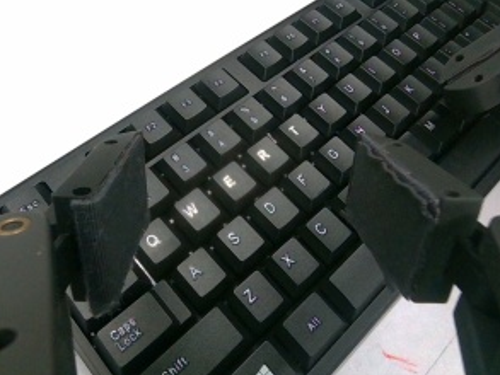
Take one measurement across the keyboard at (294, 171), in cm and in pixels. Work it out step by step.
Real size ≈ 13.0 cm
Endpoints: (222, 58), (384, 311)
Apparent size = sqrt((384 - 222)^2 + (311 - 58)^2) = 300 px
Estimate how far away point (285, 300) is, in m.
0.130
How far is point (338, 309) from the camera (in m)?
0.133
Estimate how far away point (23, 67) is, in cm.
19.0
